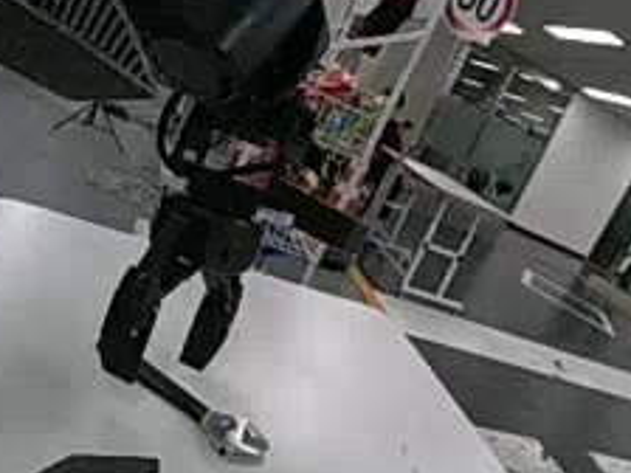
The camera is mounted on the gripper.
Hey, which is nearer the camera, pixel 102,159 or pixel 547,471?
The nearer one is pixel 547,471.
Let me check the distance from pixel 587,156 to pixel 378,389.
approx 6.25 m
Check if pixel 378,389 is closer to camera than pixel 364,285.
yes
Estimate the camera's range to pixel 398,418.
I'd estimate 0.68 m.
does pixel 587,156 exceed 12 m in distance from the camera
no
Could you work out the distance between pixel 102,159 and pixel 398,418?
Roughly 3.62 m in a straight line.
